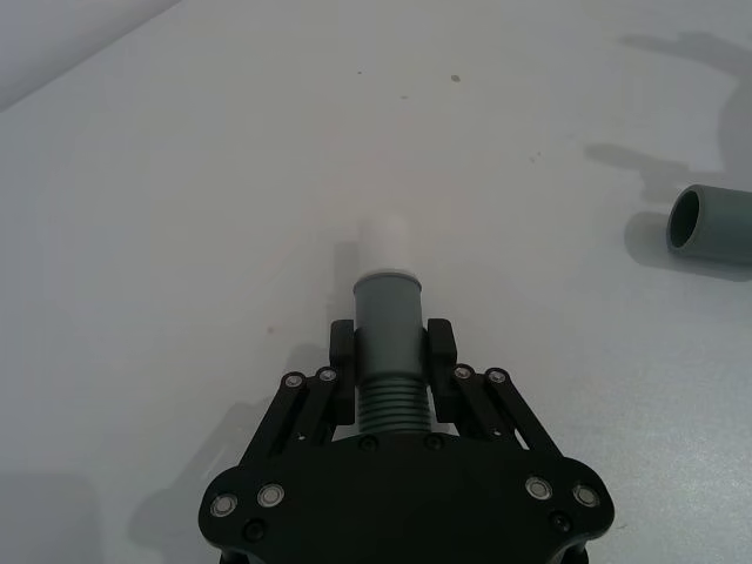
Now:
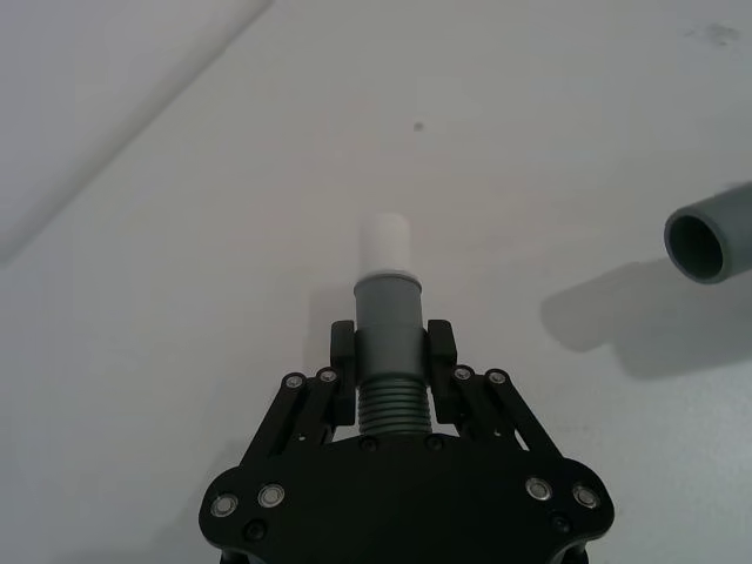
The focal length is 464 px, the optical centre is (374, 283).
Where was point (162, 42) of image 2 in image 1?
out of view
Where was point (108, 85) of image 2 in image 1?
[118, 15]
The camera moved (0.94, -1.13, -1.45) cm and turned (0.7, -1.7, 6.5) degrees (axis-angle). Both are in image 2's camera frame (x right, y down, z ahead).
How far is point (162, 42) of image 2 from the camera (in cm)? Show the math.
Match in image 1: out of view, so can't triangulate
Depth ≈ 31.4 cm
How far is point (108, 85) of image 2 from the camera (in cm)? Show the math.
Match in image 1: (118, 15)
Lens distortion: small
Corrected for the turn = (118, 15) rotated by (-0.7, 1.7, -6.5) degrees = (110, 56)
Parallax in y = 56 - 85 = -29 px
Pixels from centre = 56 - 283 = -227 px
Depth = (focal length × move down - pixels from centre × move ahead) / parallax = (464 × (-1.13) - (-227) × (-1.45)) / (-29) = (-524.32 - 329.15) / (-29) = -853.47 / (-29) = 29.4 cm
